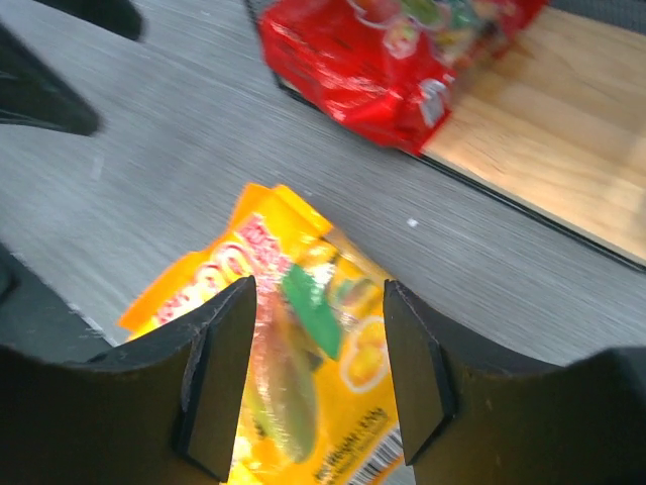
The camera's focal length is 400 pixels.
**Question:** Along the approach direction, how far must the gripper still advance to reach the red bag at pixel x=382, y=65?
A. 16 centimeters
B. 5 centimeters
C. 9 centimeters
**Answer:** A.

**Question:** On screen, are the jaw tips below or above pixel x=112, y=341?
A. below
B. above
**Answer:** B.

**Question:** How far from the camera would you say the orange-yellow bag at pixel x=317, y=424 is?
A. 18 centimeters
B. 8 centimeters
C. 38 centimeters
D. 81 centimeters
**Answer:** A.

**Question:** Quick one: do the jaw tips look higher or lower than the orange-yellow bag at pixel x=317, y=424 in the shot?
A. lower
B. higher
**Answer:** B.

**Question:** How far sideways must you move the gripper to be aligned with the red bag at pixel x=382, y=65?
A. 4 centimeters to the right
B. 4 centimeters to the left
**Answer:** A.

